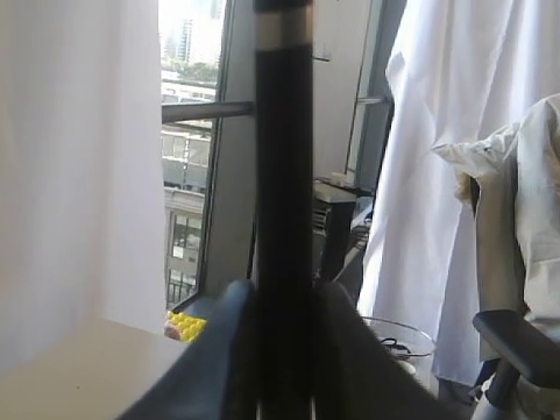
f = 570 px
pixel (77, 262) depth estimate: 0.701 meters
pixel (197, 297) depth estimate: 2.473 meters
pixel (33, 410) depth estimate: 0.504 meters
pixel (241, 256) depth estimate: 2.426 meters
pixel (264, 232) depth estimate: 0.097 meters
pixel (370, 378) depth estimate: 0.082 meters
